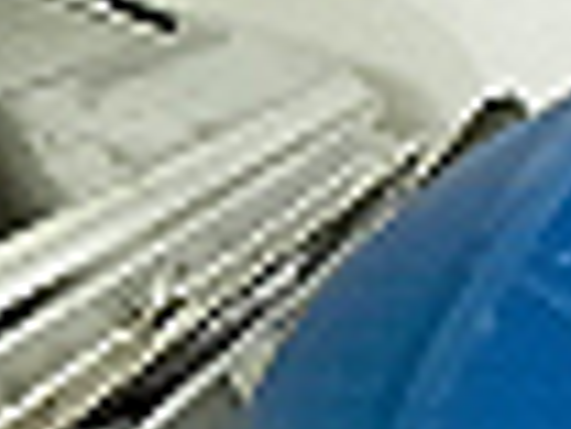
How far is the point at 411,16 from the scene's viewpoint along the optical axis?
116.9 cm

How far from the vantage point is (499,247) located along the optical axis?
0.105 metres

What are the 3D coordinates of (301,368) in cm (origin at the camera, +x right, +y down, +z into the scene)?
(0.1, 1.8, 12.1)

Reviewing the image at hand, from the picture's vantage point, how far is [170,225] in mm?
361

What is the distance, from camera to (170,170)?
1.260ft

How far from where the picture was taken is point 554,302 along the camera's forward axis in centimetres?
18.6

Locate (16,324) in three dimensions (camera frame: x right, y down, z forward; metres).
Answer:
(-0.077, 0.032, 0.281)

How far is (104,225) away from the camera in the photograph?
343 millimetres

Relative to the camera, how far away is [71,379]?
294 millimetres

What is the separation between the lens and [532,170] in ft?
0.365

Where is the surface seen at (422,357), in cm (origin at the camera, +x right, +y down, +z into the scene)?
(1.3, 1.4, 10.3)

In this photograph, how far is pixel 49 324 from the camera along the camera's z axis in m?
0.292
